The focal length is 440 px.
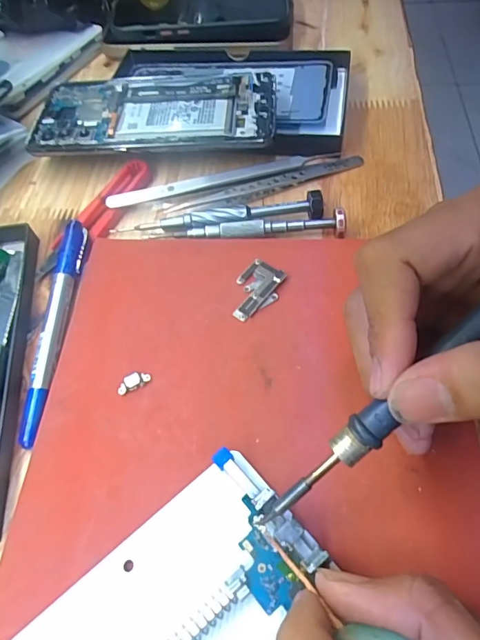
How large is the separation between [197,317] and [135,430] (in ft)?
0.213

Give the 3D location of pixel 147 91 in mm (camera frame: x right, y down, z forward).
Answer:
(-64, -158, 302)

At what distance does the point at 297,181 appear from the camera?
0.920ft

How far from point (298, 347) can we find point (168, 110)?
185 millimetres

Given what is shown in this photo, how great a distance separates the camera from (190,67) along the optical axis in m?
0.344

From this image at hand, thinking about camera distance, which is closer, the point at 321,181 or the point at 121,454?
the point at 121,454

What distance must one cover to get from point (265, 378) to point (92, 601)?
0.367ft

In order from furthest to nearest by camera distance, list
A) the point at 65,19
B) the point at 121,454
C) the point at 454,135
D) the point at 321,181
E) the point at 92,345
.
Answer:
the point at 454,135, the point at 65,19, the point at 321,181, the point at 92,345, the point at 121,454

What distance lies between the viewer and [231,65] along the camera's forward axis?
0.338 meters

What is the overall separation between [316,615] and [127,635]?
0.074 metres

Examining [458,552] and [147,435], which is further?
[147,435]

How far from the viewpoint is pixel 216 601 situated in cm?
15.6

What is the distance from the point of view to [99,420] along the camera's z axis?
7.97 inches

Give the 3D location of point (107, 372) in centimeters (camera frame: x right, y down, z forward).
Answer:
(-6.5, 2.6, 21.5)

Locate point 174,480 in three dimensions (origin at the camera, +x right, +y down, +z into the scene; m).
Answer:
(-0.028, 0.069, 0.187)

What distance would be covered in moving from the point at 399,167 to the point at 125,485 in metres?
0.248

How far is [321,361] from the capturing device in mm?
211

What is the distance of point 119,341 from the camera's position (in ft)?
0.736

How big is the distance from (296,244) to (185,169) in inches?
4.18

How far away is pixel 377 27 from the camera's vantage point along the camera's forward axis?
1.185 feet

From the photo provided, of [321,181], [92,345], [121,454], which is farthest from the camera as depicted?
[321,181]

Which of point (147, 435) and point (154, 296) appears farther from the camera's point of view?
point (154, 296)

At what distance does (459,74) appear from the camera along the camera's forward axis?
135.0 cm
